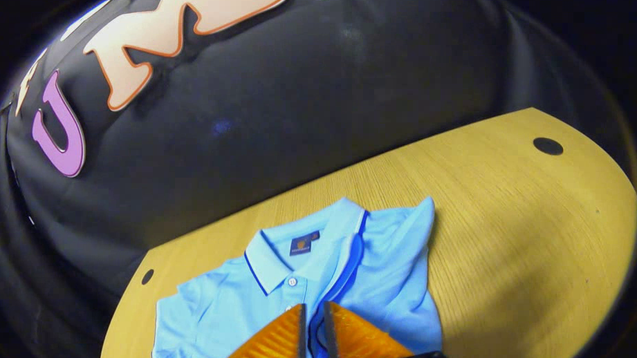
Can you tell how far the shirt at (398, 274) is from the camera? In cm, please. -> 15.6 cm
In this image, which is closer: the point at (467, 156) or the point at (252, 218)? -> the point at (467, 156)
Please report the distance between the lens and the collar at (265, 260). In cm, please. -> 24.4 cm
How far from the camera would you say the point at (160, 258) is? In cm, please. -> 36.2 cm
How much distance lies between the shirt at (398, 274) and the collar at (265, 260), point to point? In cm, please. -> 16.0 cm
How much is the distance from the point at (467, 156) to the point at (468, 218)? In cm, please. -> 13.3 cm
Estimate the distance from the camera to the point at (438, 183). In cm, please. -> 25.0 cm
